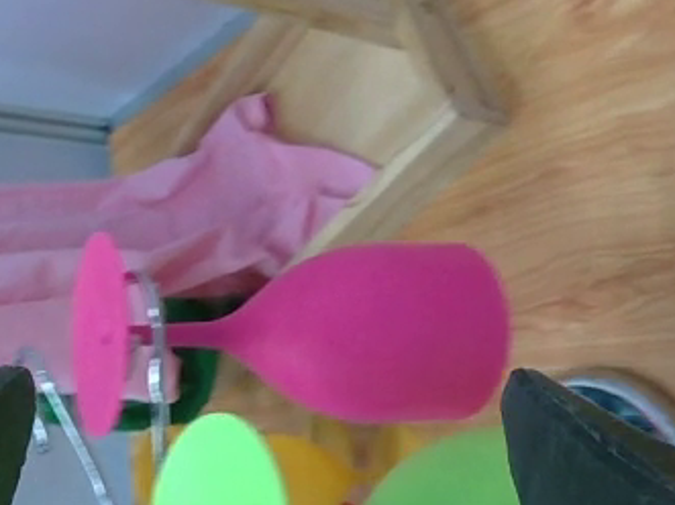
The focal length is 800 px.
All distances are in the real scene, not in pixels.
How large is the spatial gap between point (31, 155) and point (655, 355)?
880 mm

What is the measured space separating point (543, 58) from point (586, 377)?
217mm

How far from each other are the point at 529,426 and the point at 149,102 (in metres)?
0.971

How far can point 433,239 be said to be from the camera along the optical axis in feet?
2.039

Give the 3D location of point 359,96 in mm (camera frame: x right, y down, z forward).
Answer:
(18, -132, 682)

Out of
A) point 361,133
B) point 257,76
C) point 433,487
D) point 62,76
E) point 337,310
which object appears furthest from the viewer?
point 62,76

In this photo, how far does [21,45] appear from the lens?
0.894 m

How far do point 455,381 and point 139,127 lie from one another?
0.803 m

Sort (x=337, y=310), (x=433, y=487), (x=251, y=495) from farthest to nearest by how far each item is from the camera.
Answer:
(x=337, y=310), (x=433, y=487), (x=251, y=495)

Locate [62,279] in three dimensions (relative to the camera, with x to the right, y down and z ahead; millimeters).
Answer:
(-207, 21, 586)

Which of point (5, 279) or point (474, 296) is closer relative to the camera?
point (474, 296)

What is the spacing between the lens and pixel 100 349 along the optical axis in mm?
287

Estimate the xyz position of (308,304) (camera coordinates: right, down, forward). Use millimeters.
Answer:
(-12, 21, 314)

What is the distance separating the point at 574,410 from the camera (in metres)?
0.119

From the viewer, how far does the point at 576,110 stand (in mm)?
527

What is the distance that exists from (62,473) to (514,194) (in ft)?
2.475

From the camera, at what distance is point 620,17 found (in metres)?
0.506

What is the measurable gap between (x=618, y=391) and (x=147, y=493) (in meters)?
0.374

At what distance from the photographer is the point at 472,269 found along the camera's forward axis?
0.333 meters

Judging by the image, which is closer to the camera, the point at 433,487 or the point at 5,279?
the point at 433,487

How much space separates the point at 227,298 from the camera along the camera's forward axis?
767 millimetres

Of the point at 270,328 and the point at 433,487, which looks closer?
the point at 433,487

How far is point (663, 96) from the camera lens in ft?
1.577
